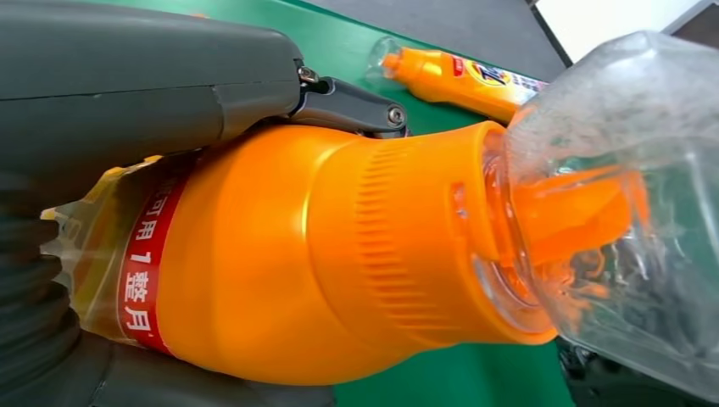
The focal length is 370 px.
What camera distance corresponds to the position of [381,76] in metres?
0.45

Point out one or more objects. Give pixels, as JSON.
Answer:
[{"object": "label", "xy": [145, 270]}]

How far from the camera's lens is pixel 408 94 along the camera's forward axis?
453mm
